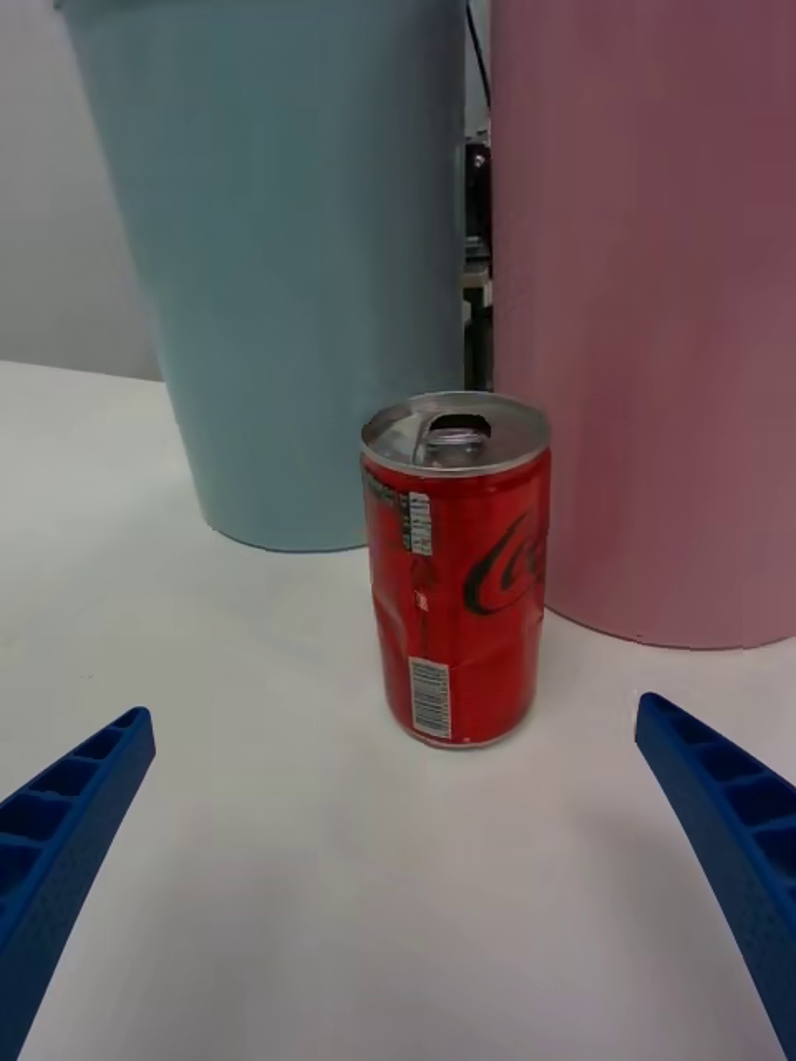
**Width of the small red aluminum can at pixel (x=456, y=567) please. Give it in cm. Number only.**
5.0

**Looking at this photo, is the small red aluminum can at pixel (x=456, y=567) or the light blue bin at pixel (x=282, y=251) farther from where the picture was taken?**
light blue bin

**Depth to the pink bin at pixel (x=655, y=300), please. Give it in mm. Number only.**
182

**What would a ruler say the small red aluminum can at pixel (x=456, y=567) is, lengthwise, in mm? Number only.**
111

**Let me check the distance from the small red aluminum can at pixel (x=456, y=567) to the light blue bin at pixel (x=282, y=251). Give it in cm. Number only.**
14.5

